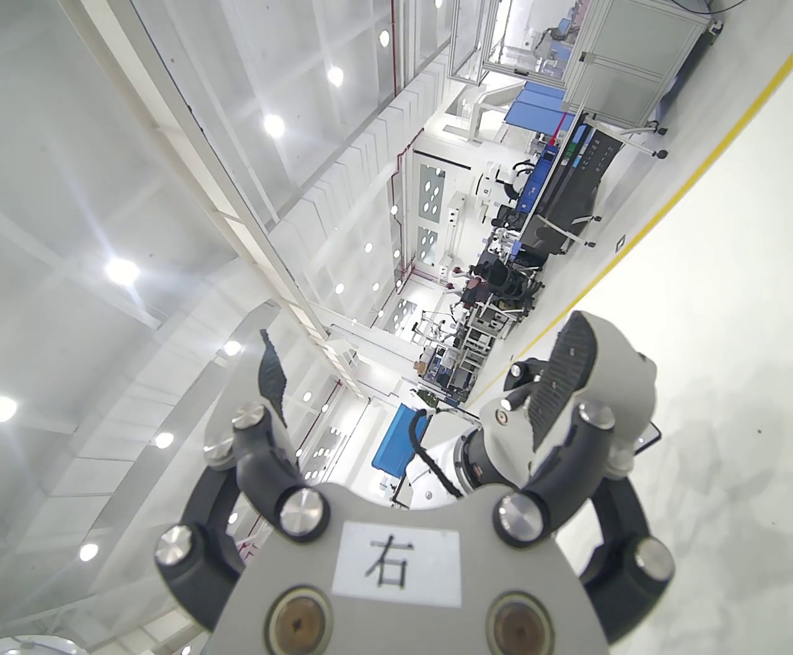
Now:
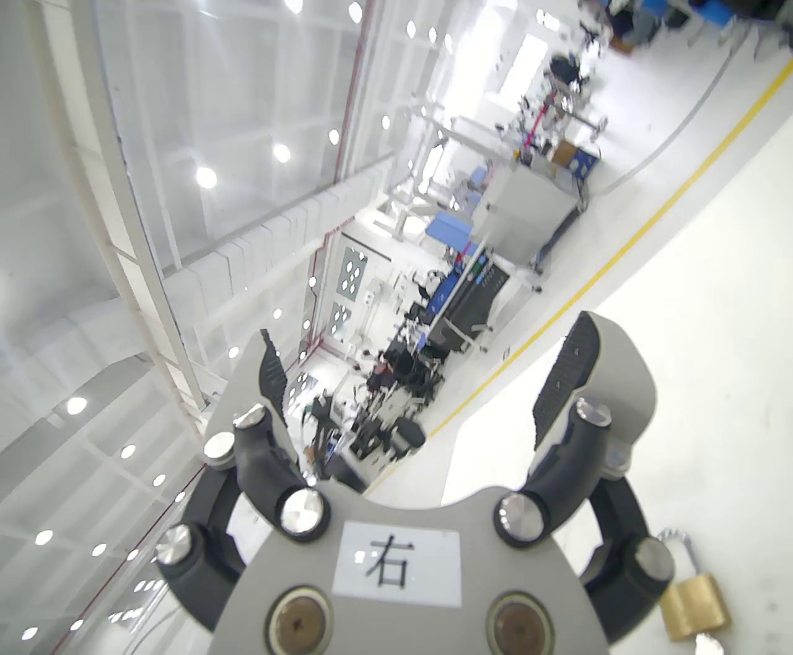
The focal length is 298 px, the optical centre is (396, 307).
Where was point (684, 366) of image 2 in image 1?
out of view
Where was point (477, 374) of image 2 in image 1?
[586, 274]
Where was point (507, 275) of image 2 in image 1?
[618, 144]
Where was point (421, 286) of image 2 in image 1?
[507, 184]
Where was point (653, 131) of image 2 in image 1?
out of view
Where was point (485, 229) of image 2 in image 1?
[582, 90]
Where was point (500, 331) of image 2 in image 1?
[610, 218]
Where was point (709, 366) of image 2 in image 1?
out of view
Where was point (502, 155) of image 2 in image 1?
out of view
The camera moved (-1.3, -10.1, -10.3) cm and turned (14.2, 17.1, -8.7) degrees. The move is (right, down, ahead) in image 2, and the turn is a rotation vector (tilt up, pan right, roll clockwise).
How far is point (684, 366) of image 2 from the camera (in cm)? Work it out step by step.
In image 1: out of view, so can't triangulate
Depth by eye ≈ 29.4 cm
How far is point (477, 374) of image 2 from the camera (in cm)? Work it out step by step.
In image 1: (586, 274)
Lens distortion: small
Without the rotation = (586, 274) rotated by (-14.2, -17.1, 8.7) degrees = (477, 368)
Shift in y = 368 - 374 = -6 px, too small to triangulate
Depth by eye ≈ 342.2 cm
